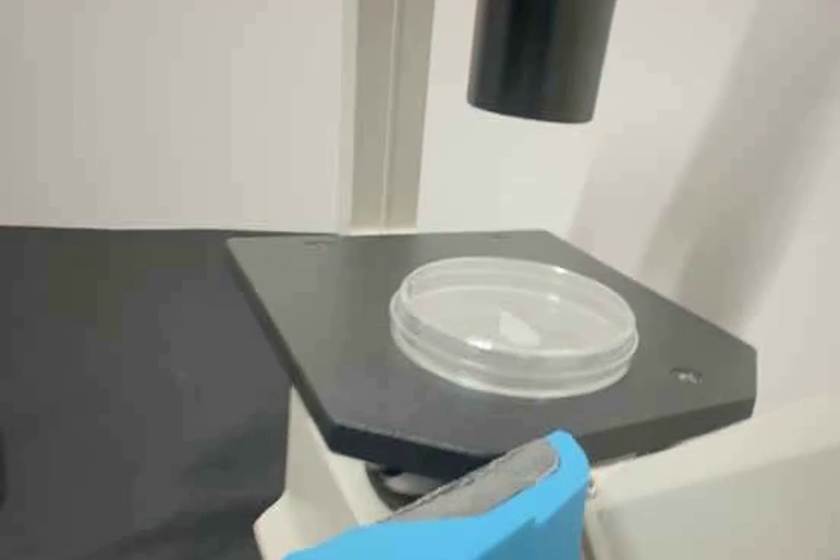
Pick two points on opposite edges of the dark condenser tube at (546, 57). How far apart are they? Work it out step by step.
Real size: about 4.4 cm
Edges: (473, 50), (603, 63)
Apparent size = sqrt((603 - 473)^2 + (63 - 50)^2) = 131 px
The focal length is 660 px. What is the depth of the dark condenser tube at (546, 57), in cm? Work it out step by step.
Depth = focal length * real size / apparent size = 660 * 4.4 / 131 = 22.2 cm
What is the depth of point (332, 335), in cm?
23.8
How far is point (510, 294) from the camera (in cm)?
27.1
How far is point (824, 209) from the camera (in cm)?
36.3
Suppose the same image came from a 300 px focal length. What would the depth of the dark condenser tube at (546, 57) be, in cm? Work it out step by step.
Depth = focal length * real size / apparent size = 300 * 4.4 / 131 = 10.1 cm
